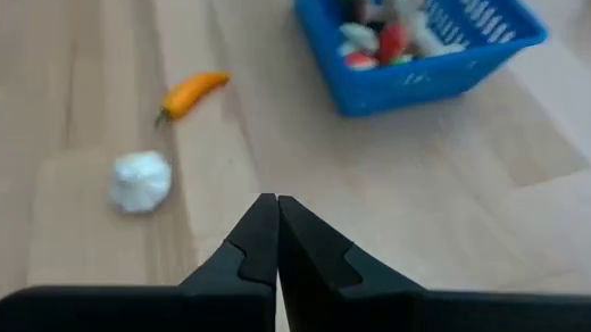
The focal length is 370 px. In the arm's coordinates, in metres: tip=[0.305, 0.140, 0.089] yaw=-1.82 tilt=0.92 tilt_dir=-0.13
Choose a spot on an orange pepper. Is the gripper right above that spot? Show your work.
Orange pepper: at (183, 97)
Where the gripper would land: (293, 280)
Error right in the picture ≈ -0.065 m
Error up in the picture ≈ 0.115 m
Picture right, in the arm's axes = (cos(yaw), sin(yaw)) = (cos(-1.82), sin(-1.82)) = (-0.247, -0.969)
Picture up, in the arm's axes = (-sin(yaw), cos(yaw)) = (0.969, -0.247)
Move = error right * picture right + error up * picture up = -0.065 * (-0.247, -0.969) + 0.115 * (0.969, -0.247) = (0.127, 0.035) m
Target = tip + move = (0.305, 0.140) + (0.127, 0.035) = (0.432, 0.175) m
Distance to move = sqrt(0.127^2 + 0.035^2) = 0.132 m
Lined up (within 0.02 m)? 0.132 >= 0.02, so no
